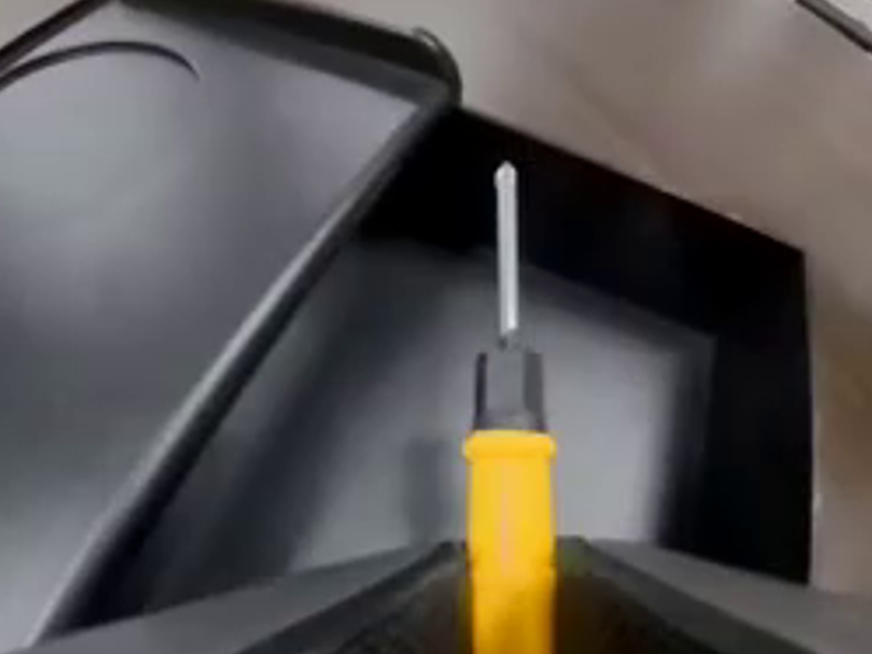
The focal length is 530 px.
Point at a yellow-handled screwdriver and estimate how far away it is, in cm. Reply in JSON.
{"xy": [506, 606], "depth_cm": 10.1}
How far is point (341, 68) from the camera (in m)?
0.141
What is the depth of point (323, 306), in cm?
16.6
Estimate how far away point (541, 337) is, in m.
0.175
